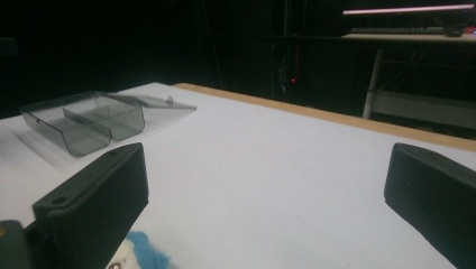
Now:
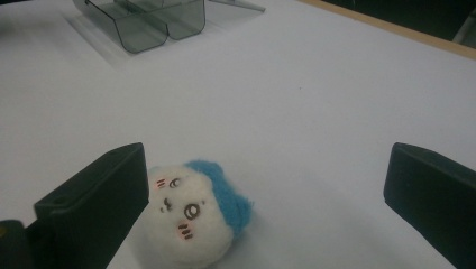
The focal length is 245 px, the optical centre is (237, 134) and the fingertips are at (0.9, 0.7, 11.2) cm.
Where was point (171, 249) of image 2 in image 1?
out of view
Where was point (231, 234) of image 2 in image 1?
out of view
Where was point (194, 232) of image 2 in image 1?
out of view
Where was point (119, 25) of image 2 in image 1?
[66, 135]
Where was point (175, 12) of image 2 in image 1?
[120, 119]
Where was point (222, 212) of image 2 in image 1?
[140, 265]
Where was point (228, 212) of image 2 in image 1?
[145, 264]
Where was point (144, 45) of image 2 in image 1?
[89, 148]
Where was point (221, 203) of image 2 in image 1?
[139, 258]
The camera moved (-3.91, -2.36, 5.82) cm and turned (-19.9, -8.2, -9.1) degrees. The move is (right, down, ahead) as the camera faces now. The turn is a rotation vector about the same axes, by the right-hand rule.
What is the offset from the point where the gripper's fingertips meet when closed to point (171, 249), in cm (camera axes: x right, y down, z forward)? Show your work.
In image 1: out of view, so can't triangulate
Depth by eye ≈ 11.8 cm
Right of the camera = (x - centre x) · depth / focal length = (171 - 237) · 11.8 / 245 = -3.2 cm
Down from the camera = (y - centre y) · depth / focal length = (249 - 134) · 11.8 / 245 = 5.5 cm
From the fingertips = (right, down, depth) - fingertips = (-3.2, 5.5, 11.8) - (0.9, 0.7, 11.2) = (-4.1, 4.8, 0.6) cm
Would closing now pinch that exact spot? no
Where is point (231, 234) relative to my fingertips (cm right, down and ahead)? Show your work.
In image 1: out of view, so can't triangulate
Depth by eye ≈ 12.6 cm
Right of the camera = (x - centre x) · depth / focal length = (231 - 237) · 12.6 / 245 = -0.3 cm
Down from the camera = (y - centre y) · depth / focal length = (234 - 134) · 12.6 / 245 = 5.1 cm
From the fingertips = (right, down, depth) - fingertips = (-0.3, 5.1, 12.6) - (0.9, 0.7, 11.2) = (-1.2, 4.4, 1.4) cm
Would closing now pinch that exact spot? no
